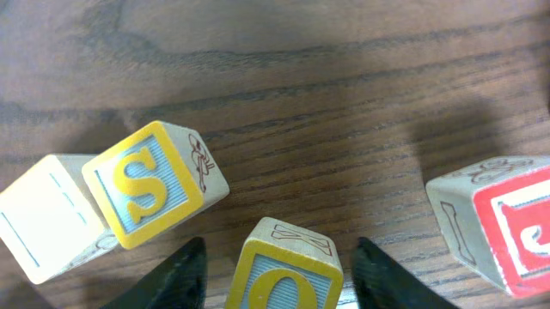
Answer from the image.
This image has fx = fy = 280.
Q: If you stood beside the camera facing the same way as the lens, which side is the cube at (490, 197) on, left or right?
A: right
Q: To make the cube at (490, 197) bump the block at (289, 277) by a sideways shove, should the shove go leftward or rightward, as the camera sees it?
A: leftward
